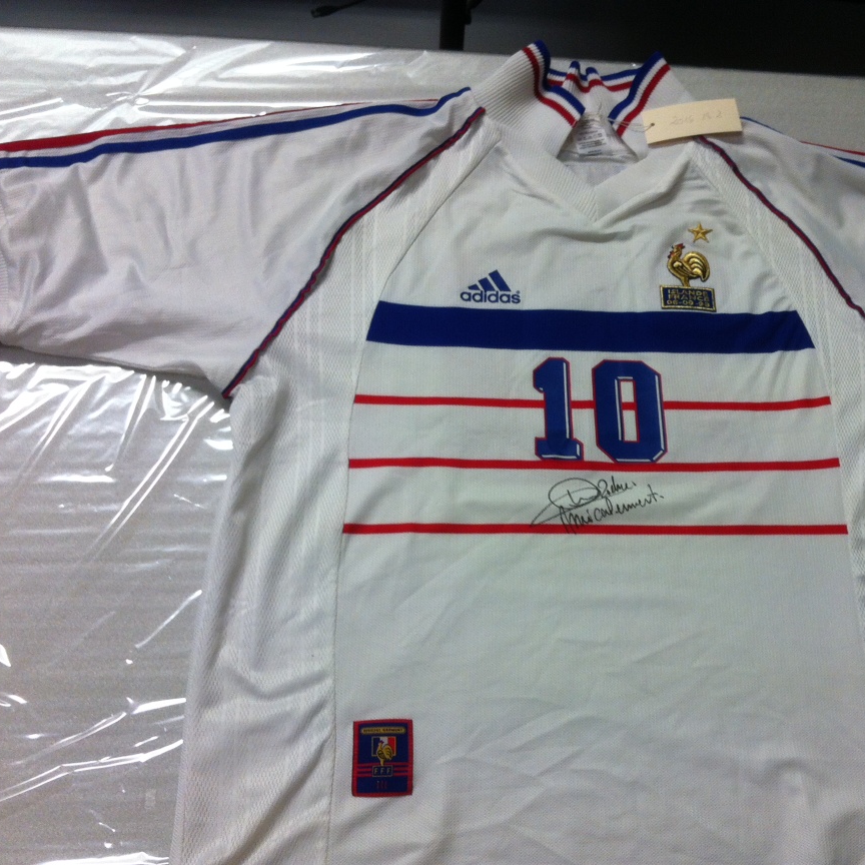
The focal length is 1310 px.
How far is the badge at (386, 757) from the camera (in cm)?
95.9
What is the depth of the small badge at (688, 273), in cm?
117.3
